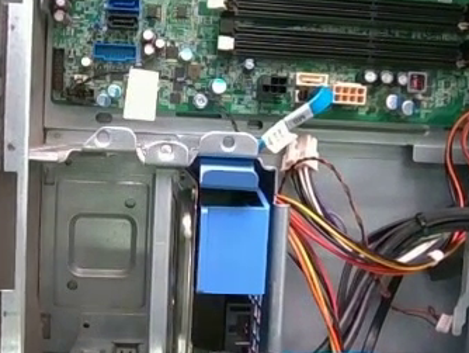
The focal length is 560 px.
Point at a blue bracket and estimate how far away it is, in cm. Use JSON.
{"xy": [233, 228], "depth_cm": 16.5}
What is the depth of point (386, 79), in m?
0.300
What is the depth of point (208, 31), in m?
0.299
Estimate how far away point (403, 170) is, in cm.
32.7
